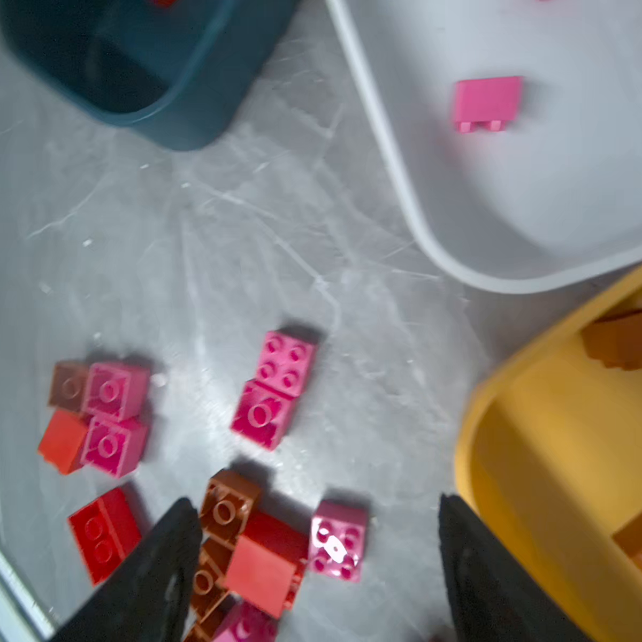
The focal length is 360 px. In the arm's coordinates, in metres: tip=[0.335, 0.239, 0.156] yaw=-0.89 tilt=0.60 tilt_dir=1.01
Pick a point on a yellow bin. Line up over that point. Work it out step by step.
Yellow bin: pixel (581, 440)
Spot straight below the gripper: (359, 420)
Offset right in the picture: about 0.124 m
Offset up in the picture: about -0.004 m
Picture right, in the arm's axes = (cos(yaw), sin(yaw)) = (cos(-0.89), sin(-0.89)) = (0.629, -0.777)
Picture up, in the arm's axes = (-sin(yaw), cos(yaw)) = (0.777, 0.629)
Move = offset right * picture right + offset up * picture up = 0.124 * (0.629, -0.777) + (-0.004) * (0.777, 0.629) = (0.075, -0.099) m
Target = tip + move = (0.335, 0.239) + (0.075, -0.099) = (0.410, 0.140) m
Length of the move = sqrt(0.075^2 + (-0.099)^2) = 0.124 m
Lined up before moving (within 0.02 m)? 0.124 >= 0.02, so no
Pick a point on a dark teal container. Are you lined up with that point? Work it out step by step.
Dark teal container: pixel (153, 68)
Spot straight below the gripper: (359, 420)
Offset right in the picture: about -0.158 m
Offset up in the picture: about 0.244 m
Picture right, in the arm's axes = (cos(yaw), sin(yaw)) = (cos(-0.89), sin(-0.89)) = (0.629, -0.777)
Picture up, in the arm's axes = (-sin(yaw), cos(yaw)) = (0.777, 0.629)
Move = offset right * picture right + offset up * picture up = -0.158 * (0.629, -0.777) + 0.244 * (0.777, 0.629) = (0.090, 0.276) m
Target = tip + move = (0.335, 0.239) + (0.090, 0.276) = (0.425, 0.515) m
Length of the move = sqrt(0.090^2 + 0.276^2) = 0.290 m
Lined up (within 0.02 m)? 0.290 >= 0.02, so no
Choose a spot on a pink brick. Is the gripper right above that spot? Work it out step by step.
Pink brick: pixel (339, 525)
Spot straight below the gripper: (359, 420)
Offset right in the picture: about -0.011 m
Offset up in the picture: about -0.055 m
Picture right, in the arm's axes = (cos(yaw), sin(yaw)) = (cos(-0.89), sin(-0.89)) = (0.629, -0.777)
Picture up, in the arm's axes = (-sin(yaw), cos(yaw)) = (0.777, 0.629)
Move = offset right * picture right + offset up * picture up = -0.011 * (0.629, -0.777) + (-0.055) * (0.777, 0.629) = (-0.050, -0.026) m
Target = tip + move = (0.335, 0.239) + (-0.050, -0.026) = (0.285, 0.213) m
Length of the move = sqrt((-0.050)^2 + (-0.026)^2) = 0.056 m
Lined up (within 0.02 m)? 0.056 >= 0.02, so no
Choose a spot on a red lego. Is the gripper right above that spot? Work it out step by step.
Red lego: pixel (104, 527)
Spot straight below the gripper: (359, 420)
Offset right in the picture: about -0.176 m
Offset up in the picture: about -0.075 m
Picture right, in the arm's axes = (cos(yaw), sin(yaw)) = (cos(-0.89), sin(-0.89)) = (0.629, -0.777)
Picture up, in the arm's axes = (-sin(yaw), cos(yaw)) = (0.777, 0.629)
Move = offset right * picture right + offset up * picture up = -0.176 * (0.629, -0.777) + (-0.075) * (0.777, 0.629) = (-0.169, 0.090) m
Target = tip + move = (0.335, 0.239) + (-0.169, 0.090) = (0.166, 0.329) m
Length of the move = sqrt((-0.169)^2 + 0.090^2) = 0.191 m
Lined up (within 0.02 m)? 0.191 >= 0.02, so no
